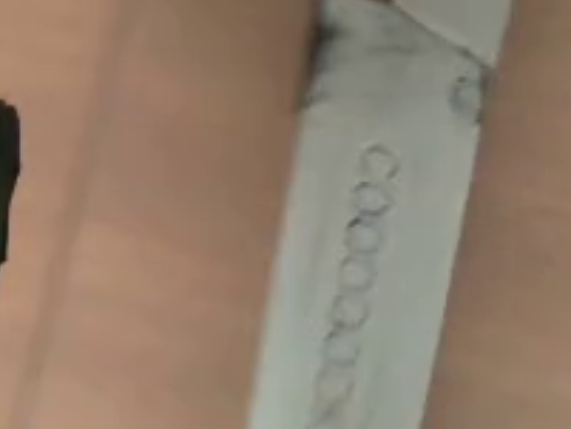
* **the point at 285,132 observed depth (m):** 0.239
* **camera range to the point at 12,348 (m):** 0.238
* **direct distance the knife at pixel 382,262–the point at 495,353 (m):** 0.040
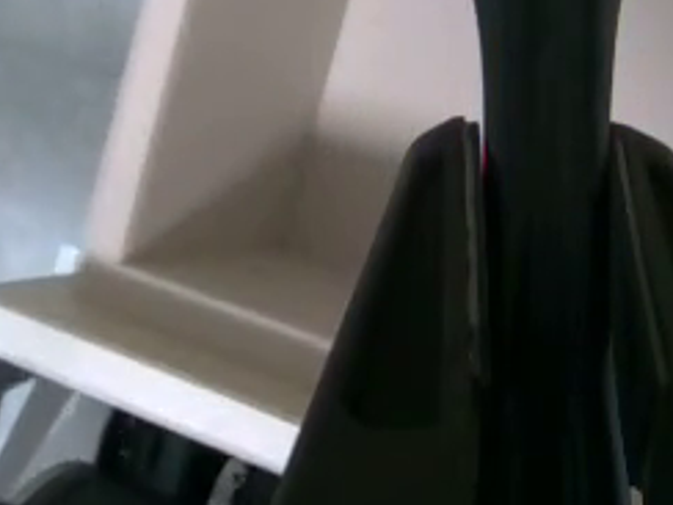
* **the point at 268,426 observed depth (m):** 0.300
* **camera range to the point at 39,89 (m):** 1.020
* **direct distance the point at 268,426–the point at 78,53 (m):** 0.786
